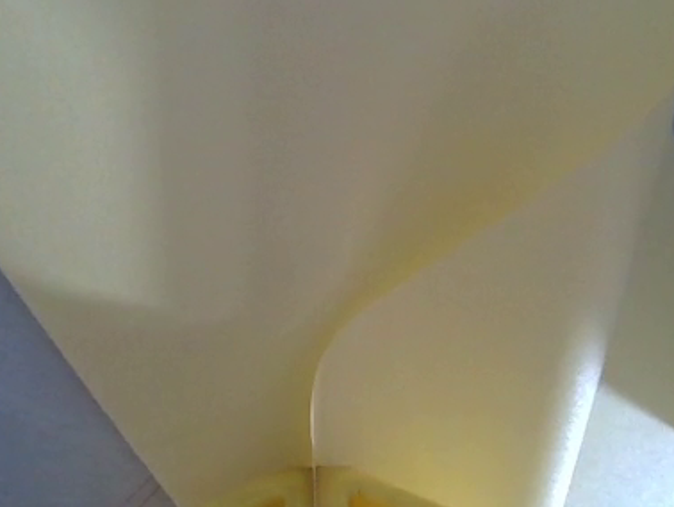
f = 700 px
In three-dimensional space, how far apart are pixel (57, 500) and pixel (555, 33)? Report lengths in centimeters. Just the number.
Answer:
9.2
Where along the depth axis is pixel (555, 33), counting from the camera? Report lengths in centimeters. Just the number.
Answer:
10.1
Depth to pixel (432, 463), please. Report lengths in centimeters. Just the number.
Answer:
10.5
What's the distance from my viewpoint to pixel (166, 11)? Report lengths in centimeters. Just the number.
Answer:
7.8
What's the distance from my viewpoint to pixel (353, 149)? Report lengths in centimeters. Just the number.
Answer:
9.1
